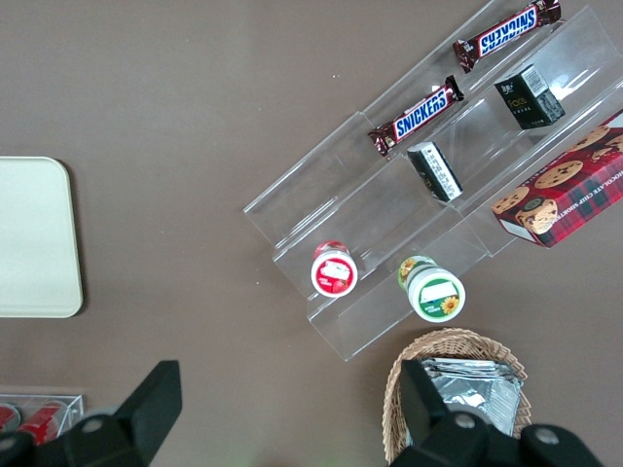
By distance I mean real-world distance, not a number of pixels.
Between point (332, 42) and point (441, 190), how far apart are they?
10.49 inches

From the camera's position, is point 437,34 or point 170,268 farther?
point 170,268

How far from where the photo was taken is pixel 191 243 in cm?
59.4

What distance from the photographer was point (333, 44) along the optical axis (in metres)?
0.542

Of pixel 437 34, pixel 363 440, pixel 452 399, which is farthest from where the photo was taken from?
pixel 363 440

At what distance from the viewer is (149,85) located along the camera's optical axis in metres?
0.547

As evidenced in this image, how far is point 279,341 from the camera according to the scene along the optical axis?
627mm

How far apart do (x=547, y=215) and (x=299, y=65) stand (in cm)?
37.5

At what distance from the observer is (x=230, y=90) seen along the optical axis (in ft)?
1.808

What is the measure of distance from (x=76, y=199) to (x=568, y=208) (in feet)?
2.052

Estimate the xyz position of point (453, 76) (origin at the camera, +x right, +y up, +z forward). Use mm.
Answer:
(185, 211, 529)

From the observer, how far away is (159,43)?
1.759 ft

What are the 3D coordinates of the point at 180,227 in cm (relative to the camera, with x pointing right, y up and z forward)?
(-20.9, 0.5, 58.9)

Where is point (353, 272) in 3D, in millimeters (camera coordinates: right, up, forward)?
(38, -44, 407)

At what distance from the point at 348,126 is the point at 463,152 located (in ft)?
0.574

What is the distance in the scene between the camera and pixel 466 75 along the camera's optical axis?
54.3 centimetres

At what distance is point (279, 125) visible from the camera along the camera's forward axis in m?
0.562

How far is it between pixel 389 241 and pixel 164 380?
50.1cm

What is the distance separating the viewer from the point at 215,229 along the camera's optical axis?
0.591 meters

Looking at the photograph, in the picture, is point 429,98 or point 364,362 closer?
point 429,98

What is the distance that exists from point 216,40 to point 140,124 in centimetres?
16.0

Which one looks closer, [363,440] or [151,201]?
[151,201]

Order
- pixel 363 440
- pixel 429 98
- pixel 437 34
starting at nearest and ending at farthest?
pixel 429 98 → pixel 437 34 → pixel 363 440
